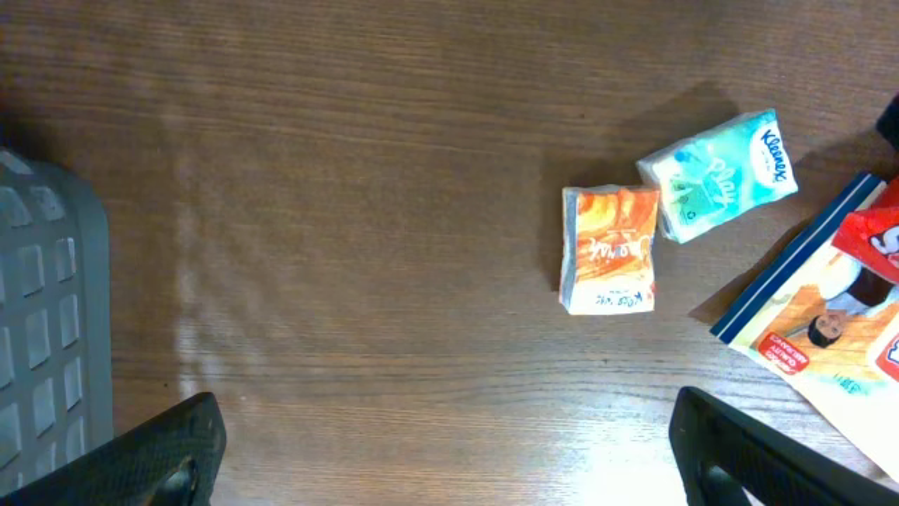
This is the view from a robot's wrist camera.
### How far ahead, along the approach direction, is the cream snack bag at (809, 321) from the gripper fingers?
16.1 centimeters

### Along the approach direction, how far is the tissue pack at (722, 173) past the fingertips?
18.2 centimeters

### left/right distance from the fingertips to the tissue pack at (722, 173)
15.5 centimeters right

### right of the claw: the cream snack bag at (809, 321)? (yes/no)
yes

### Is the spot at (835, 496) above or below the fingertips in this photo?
below

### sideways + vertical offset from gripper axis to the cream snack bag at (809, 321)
22.1 centimeters right; 8.7 centimeters down

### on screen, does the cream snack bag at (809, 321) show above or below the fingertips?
above

